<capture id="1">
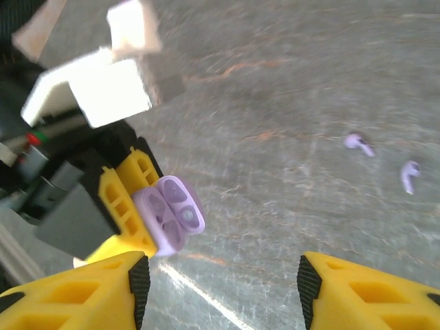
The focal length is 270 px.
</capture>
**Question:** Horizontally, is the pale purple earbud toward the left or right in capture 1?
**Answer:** Right.

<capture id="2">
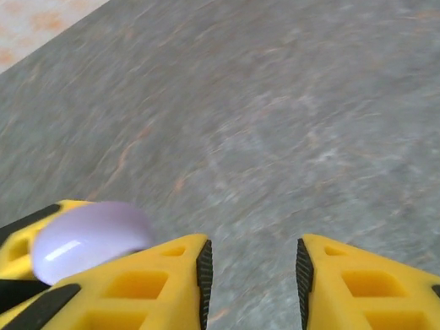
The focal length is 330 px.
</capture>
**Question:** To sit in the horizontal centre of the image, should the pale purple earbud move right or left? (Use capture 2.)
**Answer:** Right.

